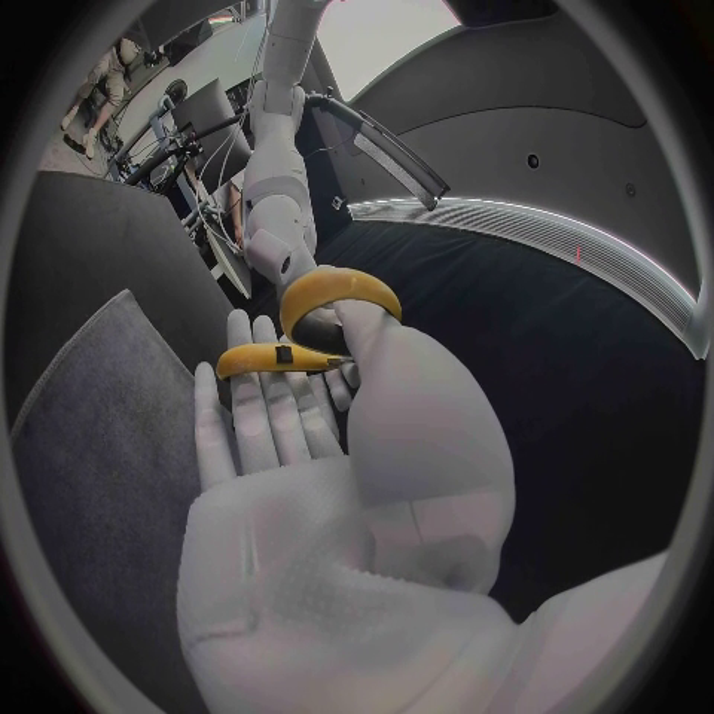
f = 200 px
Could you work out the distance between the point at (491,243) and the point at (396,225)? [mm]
Around 997 millimeters.
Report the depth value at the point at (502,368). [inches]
Maybe 28.5 inches.
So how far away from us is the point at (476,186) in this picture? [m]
It's roughly 1.042 meters from the lens.
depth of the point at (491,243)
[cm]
I'd say 114.5 centimeters.
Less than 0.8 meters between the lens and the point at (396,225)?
No
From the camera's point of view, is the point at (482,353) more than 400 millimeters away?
Yes
